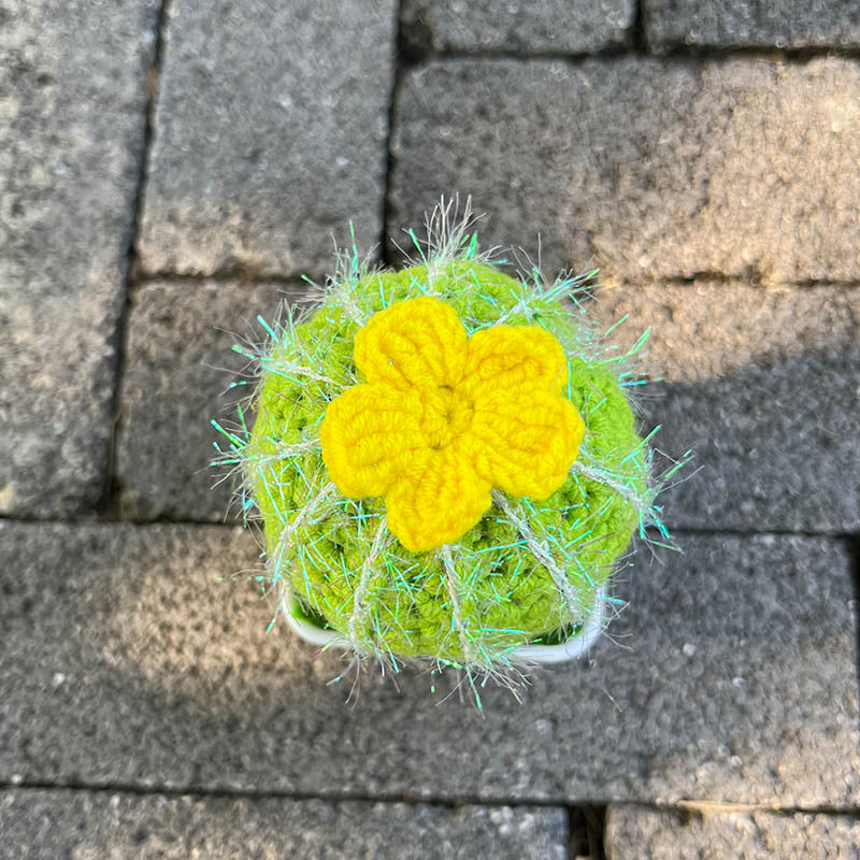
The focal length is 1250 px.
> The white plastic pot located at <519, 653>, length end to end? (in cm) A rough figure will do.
Probably 10 cm.
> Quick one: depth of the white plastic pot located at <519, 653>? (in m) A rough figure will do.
The depth is 0.40 m.
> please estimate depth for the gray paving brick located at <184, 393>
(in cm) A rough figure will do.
Depth: 48 cm.
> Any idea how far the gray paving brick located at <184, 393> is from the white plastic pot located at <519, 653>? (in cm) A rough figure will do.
Roughly 17 cm in a straight line.
